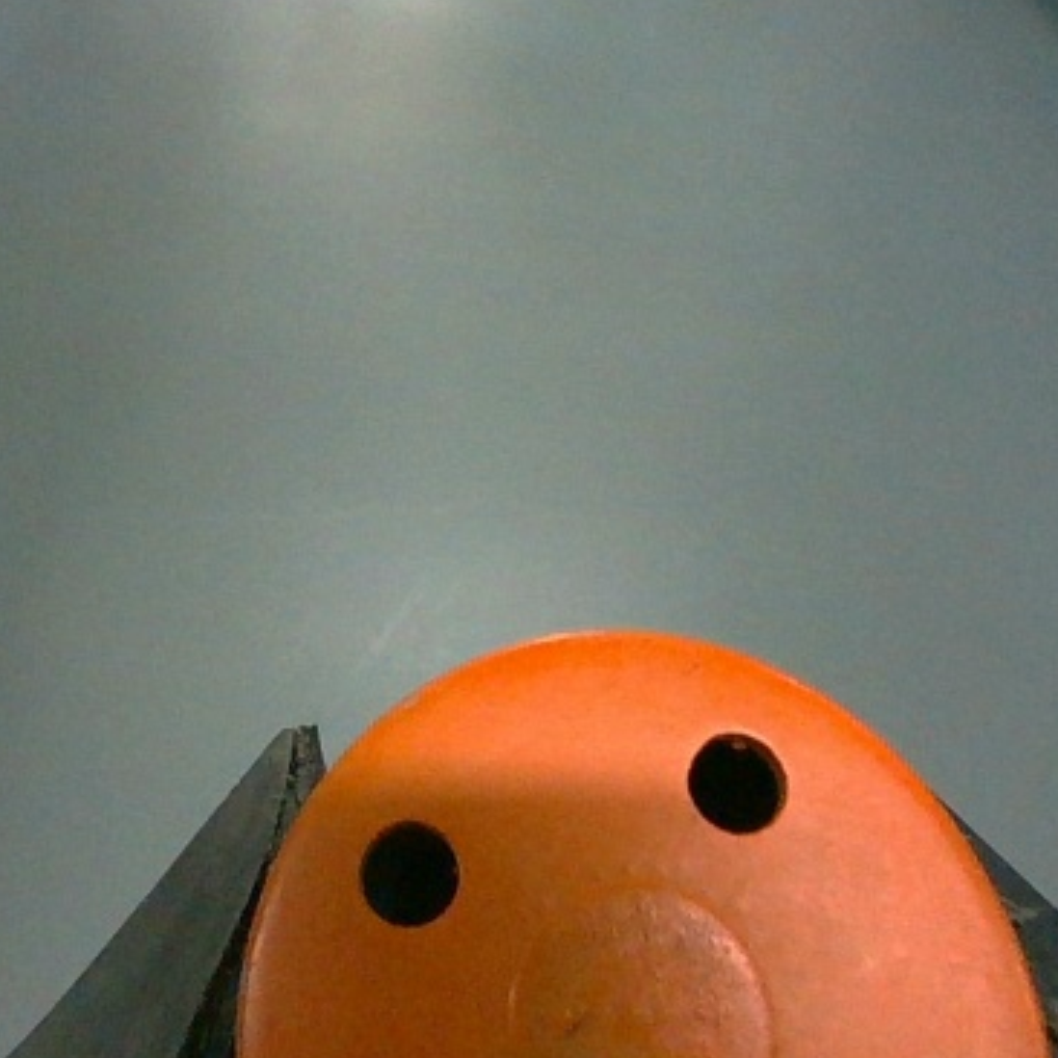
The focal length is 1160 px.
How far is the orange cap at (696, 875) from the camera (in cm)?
6.8
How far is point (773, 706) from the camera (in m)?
0.069
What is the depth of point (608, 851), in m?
0.066
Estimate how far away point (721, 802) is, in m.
0.068
